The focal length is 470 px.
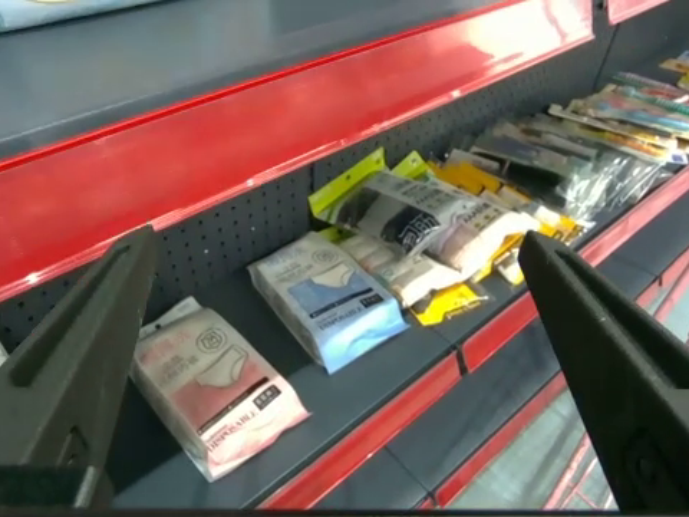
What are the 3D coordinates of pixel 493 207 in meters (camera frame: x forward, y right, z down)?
(0.642, 0.196, -0.067)

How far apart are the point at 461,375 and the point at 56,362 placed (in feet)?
1.791

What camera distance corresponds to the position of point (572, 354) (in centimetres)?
10.9

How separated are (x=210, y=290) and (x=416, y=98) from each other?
0.437 meters

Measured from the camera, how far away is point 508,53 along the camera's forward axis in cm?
26.6

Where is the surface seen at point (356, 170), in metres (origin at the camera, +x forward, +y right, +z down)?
(0.690, 0.017, -0.128)

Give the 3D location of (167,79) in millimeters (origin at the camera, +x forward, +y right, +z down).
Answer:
(171, -66, -66)

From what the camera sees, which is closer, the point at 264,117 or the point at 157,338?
the point at 264,117

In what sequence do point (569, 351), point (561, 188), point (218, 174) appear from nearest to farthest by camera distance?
1. point (569, 351)
2. point (218, 174)
3. point (561, 188)

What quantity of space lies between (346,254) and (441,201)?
0.141 m

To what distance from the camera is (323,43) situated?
0.198 metres

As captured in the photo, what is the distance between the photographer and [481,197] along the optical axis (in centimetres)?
69.7

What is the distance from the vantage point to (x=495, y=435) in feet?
2.803

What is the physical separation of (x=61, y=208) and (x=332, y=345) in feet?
1.265

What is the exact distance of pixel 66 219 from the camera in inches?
6.02

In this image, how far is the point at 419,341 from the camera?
56.8cm

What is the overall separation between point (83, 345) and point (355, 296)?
0.474 meters

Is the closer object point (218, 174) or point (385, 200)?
point (218, 174)

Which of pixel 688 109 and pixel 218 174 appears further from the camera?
pixel 688 109

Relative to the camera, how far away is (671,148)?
845mm

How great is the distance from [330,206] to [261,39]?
18.75 inches

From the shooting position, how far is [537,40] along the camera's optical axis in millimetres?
280

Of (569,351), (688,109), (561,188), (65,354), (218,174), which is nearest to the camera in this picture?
(65,354)
